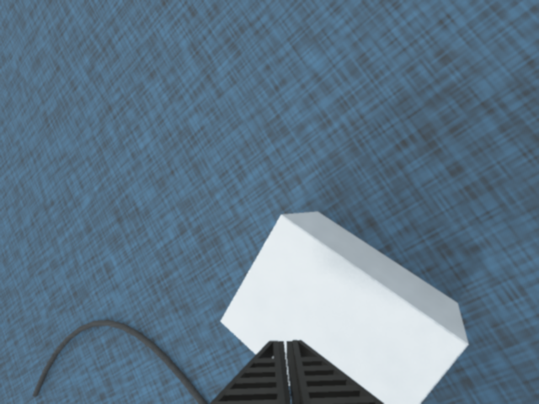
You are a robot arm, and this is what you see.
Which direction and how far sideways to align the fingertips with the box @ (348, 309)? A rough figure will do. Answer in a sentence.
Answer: The TCP must translate sideways to align with the box @ (348, 309), by 4 cm to the right.
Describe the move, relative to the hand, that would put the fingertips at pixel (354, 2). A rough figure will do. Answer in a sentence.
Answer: In gripper coordinates, the offset from the fingertips to pixel (354, 2) is 6 cm to the right, 16 cm up and 17 cm forward.
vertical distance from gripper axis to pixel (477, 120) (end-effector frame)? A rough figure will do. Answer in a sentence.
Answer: The gripper-frame vertical offset from the gripper line to pixel (477, 120) comes out to 8 cm up.
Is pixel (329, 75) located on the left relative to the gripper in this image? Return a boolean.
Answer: false
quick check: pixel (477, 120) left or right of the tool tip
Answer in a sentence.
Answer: Pixel (477, 120) lies to the gripper's right.
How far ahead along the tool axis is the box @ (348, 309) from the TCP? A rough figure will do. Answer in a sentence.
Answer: The approach depth from the fingertips to the box @ (348, 309) is about 4 cm.
